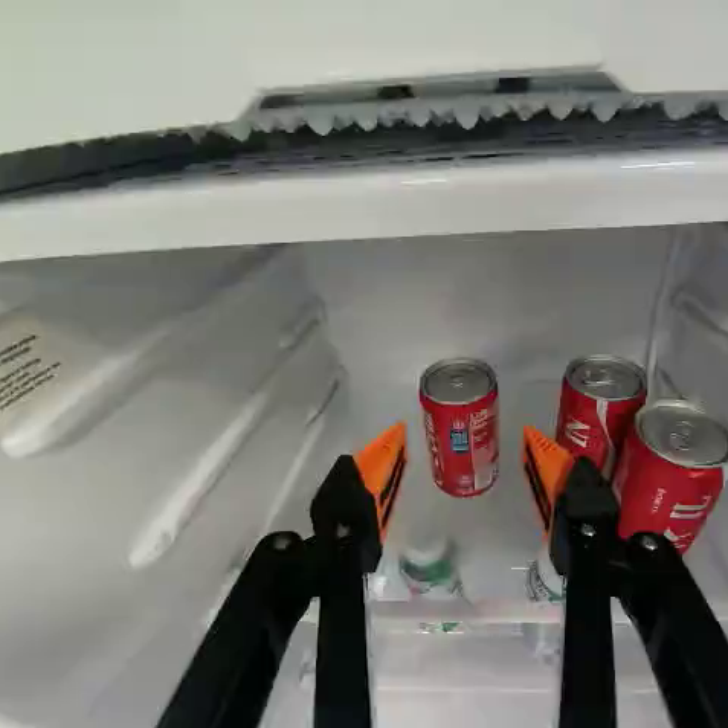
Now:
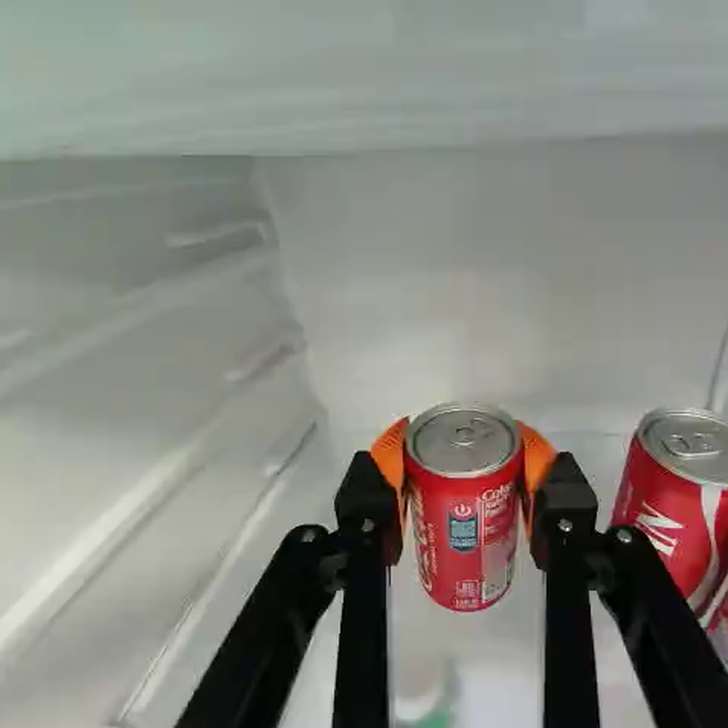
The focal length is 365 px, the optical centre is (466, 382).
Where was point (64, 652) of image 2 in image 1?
[209, 518]
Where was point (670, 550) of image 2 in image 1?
[584, 442]
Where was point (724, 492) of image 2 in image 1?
[609, 403]
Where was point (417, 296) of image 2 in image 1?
[414, 276]
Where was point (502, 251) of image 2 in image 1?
[480, 238]
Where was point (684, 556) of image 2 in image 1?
[593, 444]
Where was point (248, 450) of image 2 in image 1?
[295, 399]
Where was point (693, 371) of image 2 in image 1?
[633, 328]
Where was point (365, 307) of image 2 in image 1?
[373, 286]
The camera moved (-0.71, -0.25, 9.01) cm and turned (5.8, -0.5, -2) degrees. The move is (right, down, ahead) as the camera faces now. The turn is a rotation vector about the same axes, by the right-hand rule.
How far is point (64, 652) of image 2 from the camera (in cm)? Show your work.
Same point in image 1: (209, 518)
Lens distortion: too large to triangulate
Depth ≈ 13.9 cm
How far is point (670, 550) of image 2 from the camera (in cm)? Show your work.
Same point in image 1: (584, 442)
Lens distortion: small
Without the rotation = (584, 442) rotated by (-5.8, 0.5, 2) degrees = (587, 485)
Disparity in x = 587 − 670 = -83 px
Pixels from centre = 587 − 466 = 121 px
Depth = (focal length × move right − pixels from centre × move ahead) ÷ disparity = (365 × (-0.71) − 121 × 9.01) ÷ (-83) = (-259.15 − 1090.21) ÷ (-83) = -1349.36 ÷ (-83) = 16.3 cm
